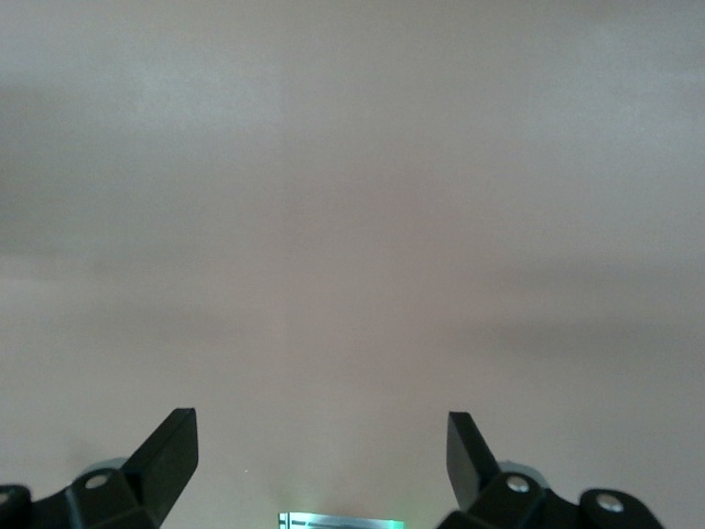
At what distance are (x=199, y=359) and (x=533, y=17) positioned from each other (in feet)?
1.985

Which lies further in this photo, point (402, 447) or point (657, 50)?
point (402, 447)

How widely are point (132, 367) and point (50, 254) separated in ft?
0.639

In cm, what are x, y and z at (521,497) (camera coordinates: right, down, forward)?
(3.9, 5.4, 9.9)

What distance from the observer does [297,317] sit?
580 millimetres

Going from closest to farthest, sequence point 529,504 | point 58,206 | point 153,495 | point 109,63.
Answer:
point 529,504
point 153,495
point 109,63
point 58,206

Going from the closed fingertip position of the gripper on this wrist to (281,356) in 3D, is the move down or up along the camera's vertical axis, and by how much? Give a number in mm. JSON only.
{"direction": "down", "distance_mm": 66}

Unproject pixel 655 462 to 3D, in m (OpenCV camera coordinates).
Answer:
(0.419, 0.273, 0.588)

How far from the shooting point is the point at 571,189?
1.684 feet

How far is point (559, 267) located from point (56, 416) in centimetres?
76.0

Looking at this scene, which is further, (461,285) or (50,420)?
(50,420)

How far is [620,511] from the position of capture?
9.2 cm

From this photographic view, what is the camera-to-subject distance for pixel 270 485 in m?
0.648

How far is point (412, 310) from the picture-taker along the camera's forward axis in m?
0.565

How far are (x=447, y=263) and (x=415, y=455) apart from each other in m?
0.288

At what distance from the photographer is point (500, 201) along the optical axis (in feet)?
1.718

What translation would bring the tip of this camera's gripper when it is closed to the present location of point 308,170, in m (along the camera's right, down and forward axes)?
(-0.047, -0.180, 0.369)

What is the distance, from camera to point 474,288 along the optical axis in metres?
0.552

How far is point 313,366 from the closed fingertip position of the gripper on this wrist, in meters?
0.441

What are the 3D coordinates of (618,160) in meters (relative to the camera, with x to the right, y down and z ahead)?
(0.312, -0.126, 0.501)

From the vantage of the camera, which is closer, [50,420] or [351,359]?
[351,359]

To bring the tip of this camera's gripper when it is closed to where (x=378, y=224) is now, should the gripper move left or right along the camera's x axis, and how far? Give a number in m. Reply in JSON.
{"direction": "right", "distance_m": 0.040}

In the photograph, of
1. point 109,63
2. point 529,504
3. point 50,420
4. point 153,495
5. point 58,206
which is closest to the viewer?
point 529,504

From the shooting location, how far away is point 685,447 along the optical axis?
0.580 metres

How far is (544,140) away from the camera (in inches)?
19.80

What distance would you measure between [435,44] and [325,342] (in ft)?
1.297

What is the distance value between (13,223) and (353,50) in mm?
512
